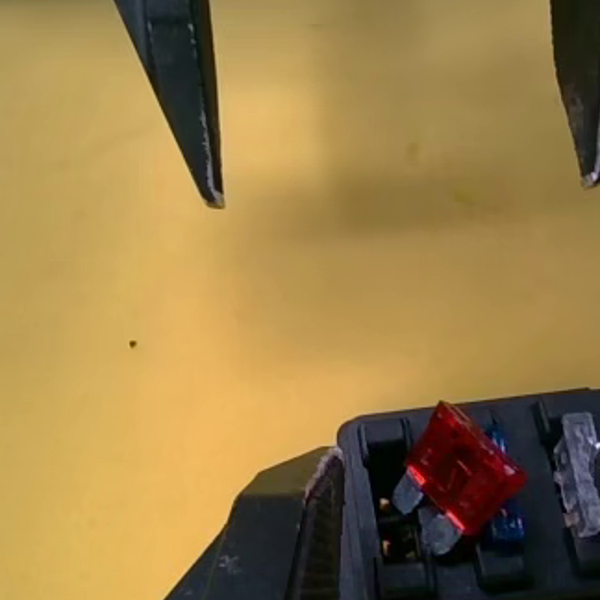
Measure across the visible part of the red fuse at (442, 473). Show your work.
Real size ~ 1.7 cm
Edges: (416, 447), (490, 522)
Size in pixels = sqrt((490 - 416)**2 + (522 - 447)**2) = 105 px
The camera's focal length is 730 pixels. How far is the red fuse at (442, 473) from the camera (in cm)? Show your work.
Depth = focal length * real size / size in pixels = 730 * 1.7 / 105 = 11.8 cm
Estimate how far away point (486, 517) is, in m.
0.117
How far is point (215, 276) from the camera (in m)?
0.167
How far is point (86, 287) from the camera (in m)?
0.165
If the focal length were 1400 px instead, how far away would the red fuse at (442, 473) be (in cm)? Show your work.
Depth = focal length * real size / size in pixels = 1400 * 1.7 / 105 = 22.7 cm
